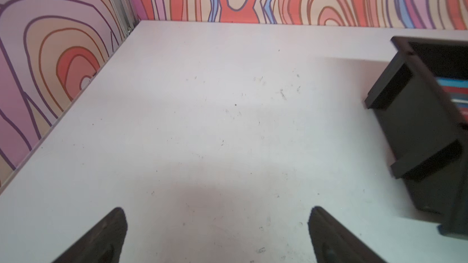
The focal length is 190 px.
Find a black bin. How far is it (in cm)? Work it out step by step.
Location: (413, 127)
Opposite edges: (425, 38), (425, 211)
Size in the image = 211 - 38 = 173 px
Actual size ≈ 17.1 cm
Distance from the camera = focal length × actual size / size in the image = 190 × 17.1 / 173 = 18.8 cm
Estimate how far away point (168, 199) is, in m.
0.191
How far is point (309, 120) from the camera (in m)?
0.245
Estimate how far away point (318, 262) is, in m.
0.087
